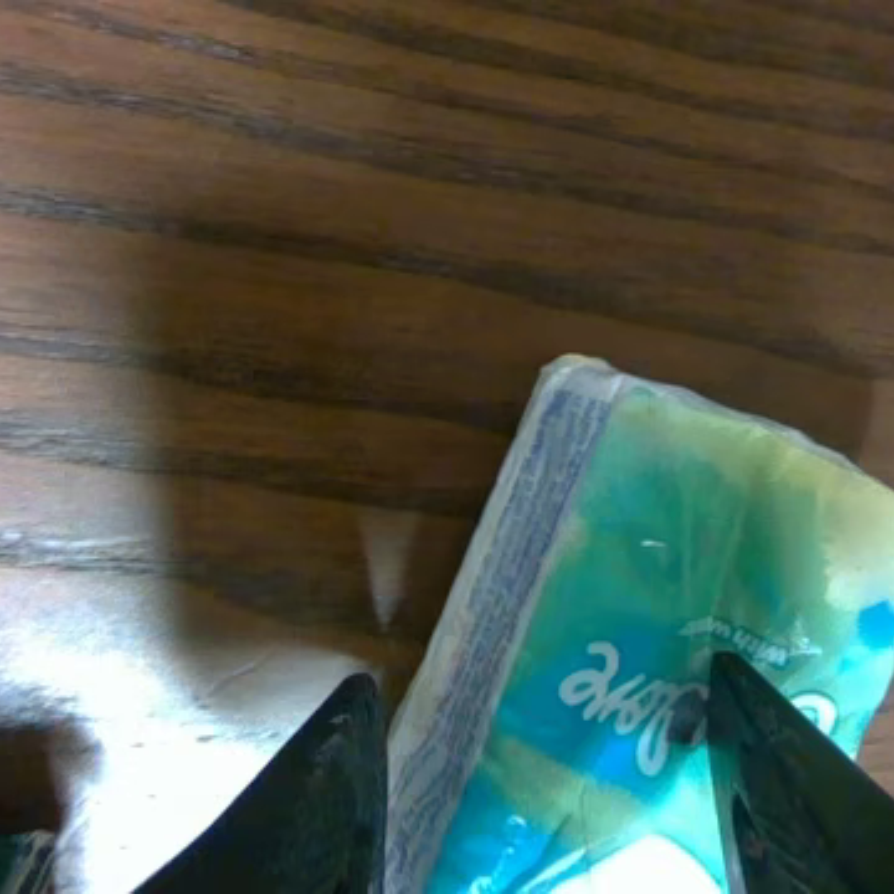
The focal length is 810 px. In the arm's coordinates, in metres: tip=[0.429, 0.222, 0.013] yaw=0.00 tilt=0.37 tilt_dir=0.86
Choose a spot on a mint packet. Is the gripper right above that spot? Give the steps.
Mint packet: at (689, 535)
Spot straight below the gripper: (522, 739)
Gap right in the image: about 0.014 m
Gap up in the image: about 0.027 m
Image right, in the arm's axes = (cos(yaw), sin(yaw)) = (cos(0.00), sin(0.00)) = (1.000, 0.000)
Image up, in the arm's axes = (-sin(yaw), cos(yaw)) = (0.000, 1.000)
Move = gap right * image right + gap up * image up = 0.014 * (1.000, 0.000) + 0.027 * (0.000, 1.000) = (0.014, 0.027) m
Goal = tip + move = (0.429, 0.222) + (0.014, 0.027) = (0.443, 0.249) m
Distance to move = sqrt(0.014^2 + 0.027^2) = 0.030 m
Lined up (within 0.02 m)? 0.030 >= 0.02, so no
